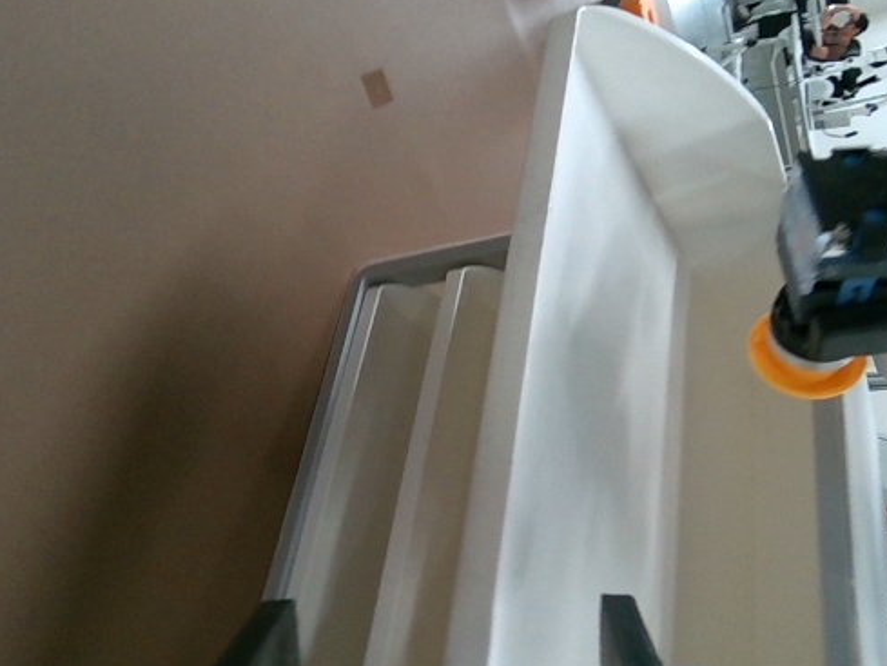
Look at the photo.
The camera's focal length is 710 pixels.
<question>Left or right of the claw is the drawer @ (x=608, y=463)?
(a) right
(b) left</question>
<answer>a</answer>
<question>gripper pushed 0.04 meters where it points... still short of the drawer @ (x=608, y=463)?
(a) No
(b) Yes</question>
<answer>b</answer>
<question>Where does the drawer @ (x=608, y=463) lie vertically with respect to the gripper's line of approach, according to the wrist camera?</question>
<answer>Up by 0.016 meters</answer>
